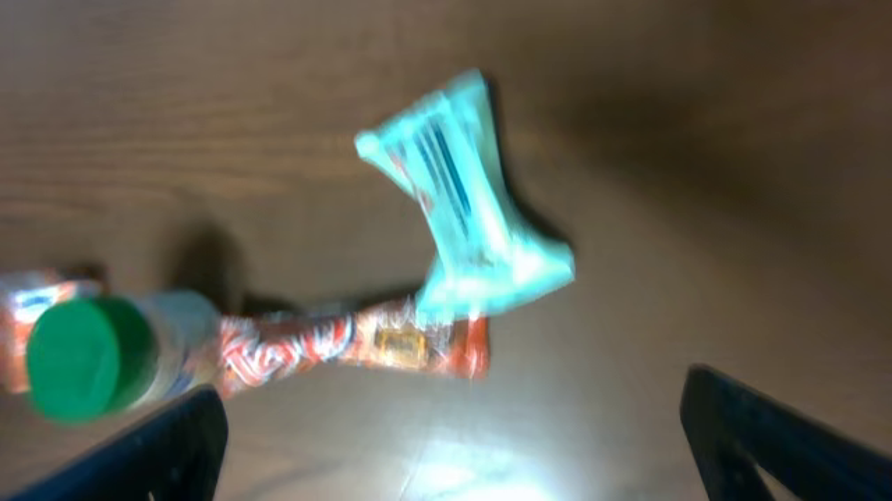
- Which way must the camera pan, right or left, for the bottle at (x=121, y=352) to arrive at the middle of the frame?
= left
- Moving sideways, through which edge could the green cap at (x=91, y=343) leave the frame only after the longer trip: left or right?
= right
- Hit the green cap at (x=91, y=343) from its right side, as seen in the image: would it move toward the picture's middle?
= no
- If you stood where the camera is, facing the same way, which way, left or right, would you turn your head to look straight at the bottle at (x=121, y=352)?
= left
